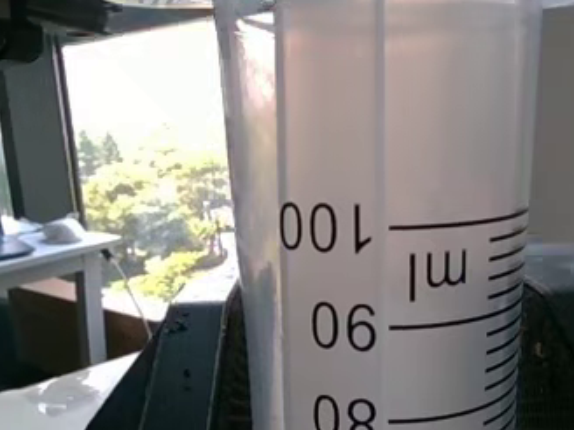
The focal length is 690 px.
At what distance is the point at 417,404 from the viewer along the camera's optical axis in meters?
0.074

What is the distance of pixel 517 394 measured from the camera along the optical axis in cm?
8.5

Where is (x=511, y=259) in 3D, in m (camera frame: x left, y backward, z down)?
(-0.025, -0.076, 0.005)

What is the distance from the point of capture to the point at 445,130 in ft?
0.229

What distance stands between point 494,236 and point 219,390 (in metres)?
0.033

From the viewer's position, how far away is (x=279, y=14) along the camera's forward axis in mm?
71

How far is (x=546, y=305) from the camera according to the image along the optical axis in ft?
0.254

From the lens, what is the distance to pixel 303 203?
0.072m

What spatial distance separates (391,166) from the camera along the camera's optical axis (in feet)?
0.227

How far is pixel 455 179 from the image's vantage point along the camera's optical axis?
0.071 m

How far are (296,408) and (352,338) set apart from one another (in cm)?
1.1

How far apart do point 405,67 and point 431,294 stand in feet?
0.076

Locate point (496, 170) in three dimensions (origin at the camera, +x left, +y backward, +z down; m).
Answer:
(-0.022, -0.073, -0.005)

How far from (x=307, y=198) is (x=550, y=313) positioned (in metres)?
0.030

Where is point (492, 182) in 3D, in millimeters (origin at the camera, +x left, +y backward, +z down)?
(-21, -73, -3)

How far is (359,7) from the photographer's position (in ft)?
0.222
